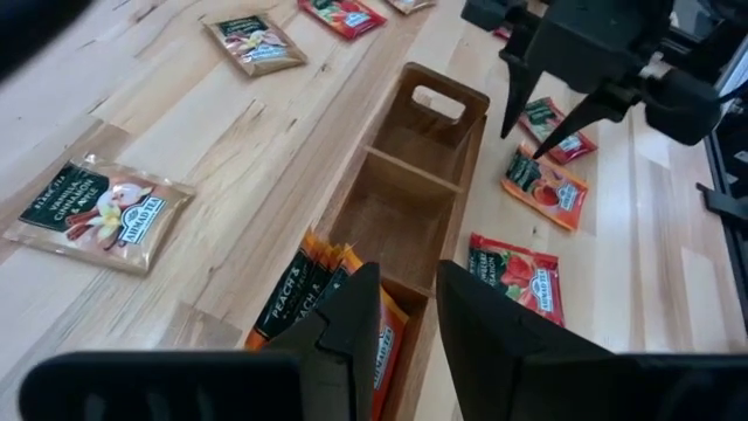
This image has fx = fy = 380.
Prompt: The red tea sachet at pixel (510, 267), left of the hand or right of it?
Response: Should be right.

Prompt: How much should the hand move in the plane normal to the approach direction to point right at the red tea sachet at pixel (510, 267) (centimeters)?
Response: You'd move 8.9 cm right and 7.8 cm down.

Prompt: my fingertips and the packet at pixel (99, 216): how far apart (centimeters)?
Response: About 20.6 cm from the packet at pixel (99, 216).

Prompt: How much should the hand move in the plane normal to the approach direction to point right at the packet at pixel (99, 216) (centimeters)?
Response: Go 17.3 cm left and 2.2 cm down.

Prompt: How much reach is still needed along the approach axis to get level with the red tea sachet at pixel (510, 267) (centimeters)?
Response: 15.5 cm more.

